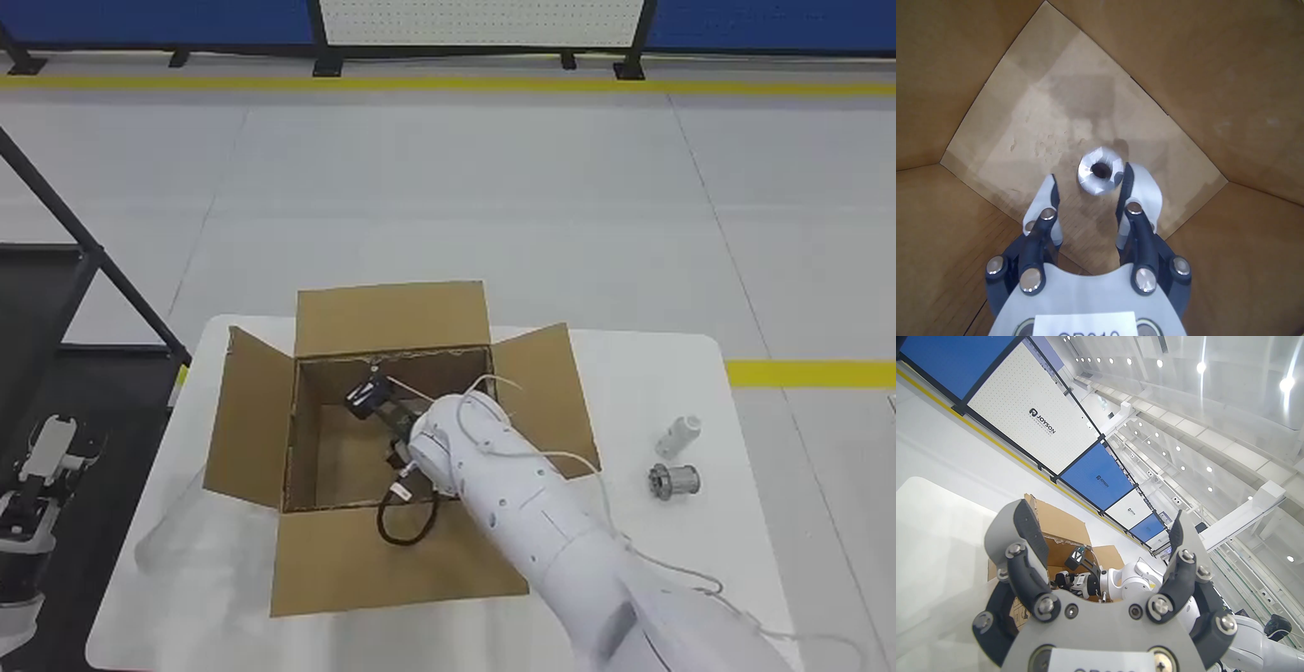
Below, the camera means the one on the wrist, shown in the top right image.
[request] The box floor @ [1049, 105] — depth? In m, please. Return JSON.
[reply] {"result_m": 0.166}
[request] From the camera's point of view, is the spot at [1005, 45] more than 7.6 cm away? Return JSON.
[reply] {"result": true}
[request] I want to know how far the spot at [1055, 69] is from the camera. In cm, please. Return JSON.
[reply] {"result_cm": 15.8}
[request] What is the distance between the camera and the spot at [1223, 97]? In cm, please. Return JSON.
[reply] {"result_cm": 9.3}
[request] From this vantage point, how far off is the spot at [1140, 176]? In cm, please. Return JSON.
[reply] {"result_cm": 10.0}
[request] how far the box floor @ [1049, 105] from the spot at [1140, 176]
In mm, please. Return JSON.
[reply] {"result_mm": 128}
